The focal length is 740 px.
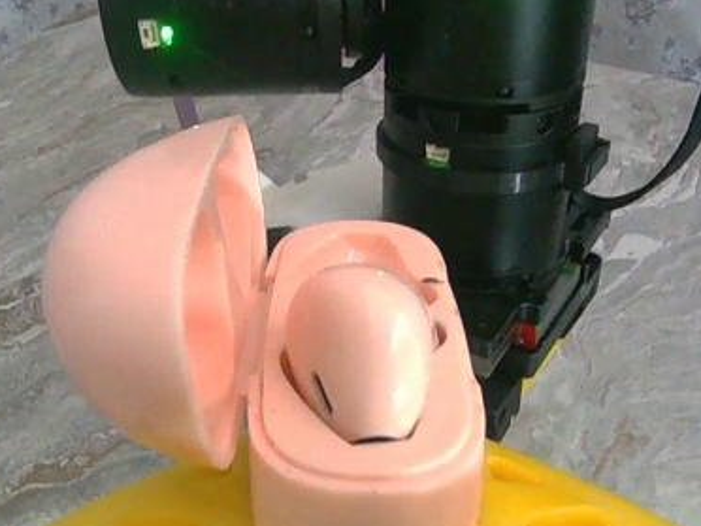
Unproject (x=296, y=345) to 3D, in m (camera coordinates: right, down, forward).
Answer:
(-0.005, 0.007, 0.064)

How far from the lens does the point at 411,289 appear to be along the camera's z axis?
6.4 centimetres

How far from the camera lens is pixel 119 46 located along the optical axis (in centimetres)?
17.8

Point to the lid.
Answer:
(147,293)

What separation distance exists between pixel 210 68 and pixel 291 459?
0.14 meters

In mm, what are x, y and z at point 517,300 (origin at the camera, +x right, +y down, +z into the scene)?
(48, 11, 212)

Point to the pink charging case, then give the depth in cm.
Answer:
(358,443), 6.1 cm

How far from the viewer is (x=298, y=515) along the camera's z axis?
0.06m

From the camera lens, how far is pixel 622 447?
322 millimetres

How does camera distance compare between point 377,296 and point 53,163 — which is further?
point 53,163

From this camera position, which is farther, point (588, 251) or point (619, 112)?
point (619, 112)

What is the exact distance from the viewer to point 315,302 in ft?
0.20

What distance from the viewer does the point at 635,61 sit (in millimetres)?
660

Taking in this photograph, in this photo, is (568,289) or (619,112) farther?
(619,112)

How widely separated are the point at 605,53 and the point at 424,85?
1.777 feet

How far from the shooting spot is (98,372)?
0.07 meters

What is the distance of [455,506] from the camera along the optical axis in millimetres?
60

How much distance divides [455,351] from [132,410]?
3.0 cm

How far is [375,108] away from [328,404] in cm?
48.7
